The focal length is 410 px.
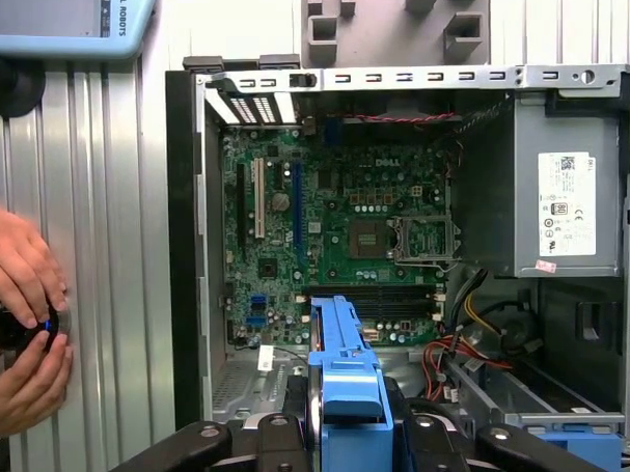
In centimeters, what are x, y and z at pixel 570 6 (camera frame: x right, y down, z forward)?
(28.7, -25.8, 46.4)

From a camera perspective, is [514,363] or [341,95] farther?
[514,363]

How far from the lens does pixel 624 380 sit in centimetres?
30.6

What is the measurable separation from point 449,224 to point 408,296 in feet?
0.293

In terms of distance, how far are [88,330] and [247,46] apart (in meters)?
0.382

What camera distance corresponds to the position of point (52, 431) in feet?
1.575

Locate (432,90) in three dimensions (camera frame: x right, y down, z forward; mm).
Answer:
(85, -105, 297)

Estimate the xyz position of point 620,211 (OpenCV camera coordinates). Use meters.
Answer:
(0.229, -0.019, 0.309)

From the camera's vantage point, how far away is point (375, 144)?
45.1 centimetres

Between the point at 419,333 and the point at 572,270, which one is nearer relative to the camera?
the point at 572,270

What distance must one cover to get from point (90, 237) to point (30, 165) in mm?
110

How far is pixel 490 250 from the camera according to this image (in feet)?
1.166

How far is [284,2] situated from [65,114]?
0.934ft

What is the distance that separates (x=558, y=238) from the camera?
12.23 inches

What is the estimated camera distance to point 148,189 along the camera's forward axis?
0.474 metres

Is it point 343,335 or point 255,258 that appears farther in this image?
point 255,258

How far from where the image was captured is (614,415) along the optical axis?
309mm

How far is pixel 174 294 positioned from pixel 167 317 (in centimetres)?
20.0

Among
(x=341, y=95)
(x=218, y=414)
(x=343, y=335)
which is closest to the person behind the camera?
(x=343, y=335)

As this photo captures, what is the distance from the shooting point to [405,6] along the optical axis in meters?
0.457

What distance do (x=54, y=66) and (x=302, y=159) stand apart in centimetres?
31.0

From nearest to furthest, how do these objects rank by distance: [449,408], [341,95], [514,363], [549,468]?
[549,468] < [341,95] < [449,408] < [514,363]

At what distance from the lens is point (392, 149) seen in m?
0.451
